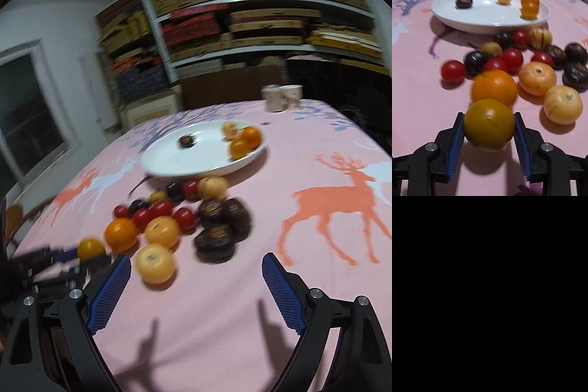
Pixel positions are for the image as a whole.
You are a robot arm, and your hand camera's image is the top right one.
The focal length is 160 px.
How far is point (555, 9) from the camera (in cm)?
40.8
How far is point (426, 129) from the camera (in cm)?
14.5
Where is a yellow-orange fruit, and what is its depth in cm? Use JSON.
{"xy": [489, 124], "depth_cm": 9.5}
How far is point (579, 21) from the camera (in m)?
0.36
